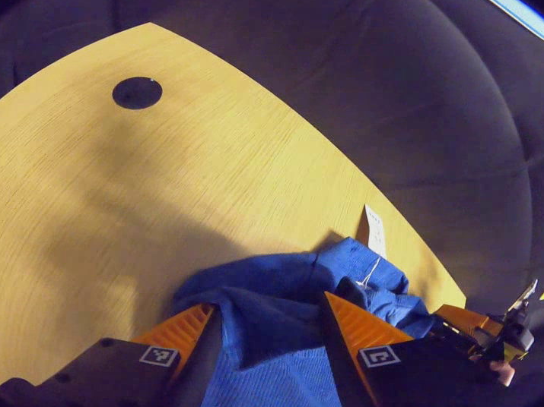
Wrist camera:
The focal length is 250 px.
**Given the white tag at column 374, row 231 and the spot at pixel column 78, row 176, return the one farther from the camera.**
The white tag at column 374, row 231 lies farther out.

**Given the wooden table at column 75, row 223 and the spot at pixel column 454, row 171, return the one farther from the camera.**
The spot at pixel column 454, row 171 lies farther out.

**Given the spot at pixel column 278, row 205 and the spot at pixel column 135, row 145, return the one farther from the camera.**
The spot at pixel column 278, row 205 lies farther out.

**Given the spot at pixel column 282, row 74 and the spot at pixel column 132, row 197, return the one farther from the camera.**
The spot at pixel column 282, row 74 lies farther out.

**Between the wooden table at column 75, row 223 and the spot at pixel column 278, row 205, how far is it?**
Just about 0.210 meters.

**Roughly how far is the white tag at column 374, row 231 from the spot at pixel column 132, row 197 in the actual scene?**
About 0.311 meters, straight-line.

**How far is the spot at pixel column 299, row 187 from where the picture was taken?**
That's 0.299 meters.

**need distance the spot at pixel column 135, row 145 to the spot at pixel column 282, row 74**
The distance is about 0.217 meters.

